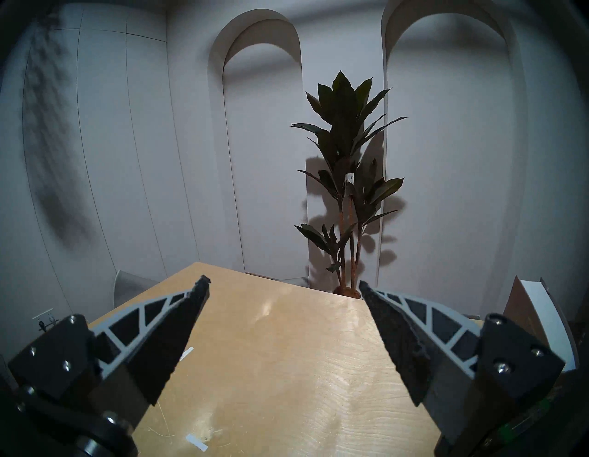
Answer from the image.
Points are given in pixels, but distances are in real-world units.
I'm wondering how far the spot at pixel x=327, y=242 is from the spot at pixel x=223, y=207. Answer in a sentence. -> The distance from the spot at pixel x=223, y=207 to the spot at pixel x=327, y=242 is 1.02 m.
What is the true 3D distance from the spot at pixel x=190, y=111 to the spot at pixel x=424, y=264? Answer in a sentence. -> The spot at pixel x=190, y=111 and the spot at pixel x=424, y=264 sit about 2.16 m from each other.
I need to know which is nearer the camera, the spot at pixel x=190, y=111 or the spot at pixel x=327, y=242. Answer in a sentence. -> Between the spot at pixel x=190, y=111 and the spot at pixel x=327, y=242, the one that comes first in depth is the spot at pixel x=327, y=242.
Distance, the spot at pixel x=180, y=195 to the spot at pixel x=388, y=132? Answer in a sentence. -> The segment joining the spot at pixel x=180, y=195 and the spot at pixel x=388, y=132 has a length of 1.79 m.
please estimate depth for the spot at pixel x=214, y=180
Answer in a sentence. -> Measured from the camera, the spot at pixel x=214, y=180 is 1.88 m away.
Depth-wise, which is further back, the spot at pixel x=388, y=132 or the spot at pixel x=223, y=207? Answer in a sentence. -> Out of the spot at pixel x=388, y=132 and the spot at pixel x=223, y=207, the one further from the camera is the spot at pixel x=223, y=207.
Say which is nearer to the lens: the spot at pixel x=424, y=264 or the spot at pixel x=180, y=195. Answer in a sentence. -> From the camera's viewpoint, the closer of the spot at pixel x=424, y=264 and the spot at pixel x=180, y=195 is the spot at pixel x=424, y=264.
